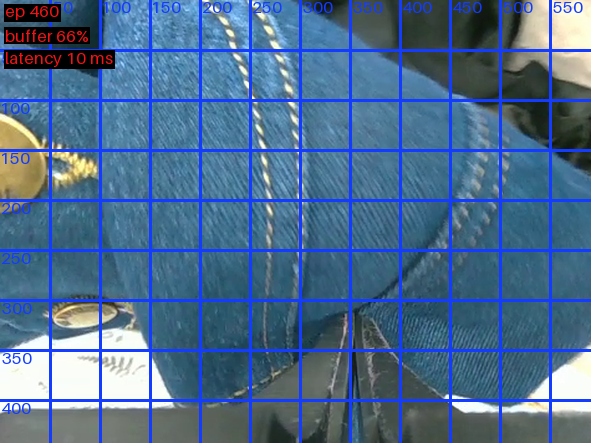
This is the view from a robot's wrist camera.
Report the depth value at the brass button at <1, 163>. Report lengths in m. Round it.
Somewhere near 0.09 metres.
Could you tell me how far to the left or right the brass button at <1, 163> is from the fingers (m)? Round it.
Best guess: 0.06 metres left.
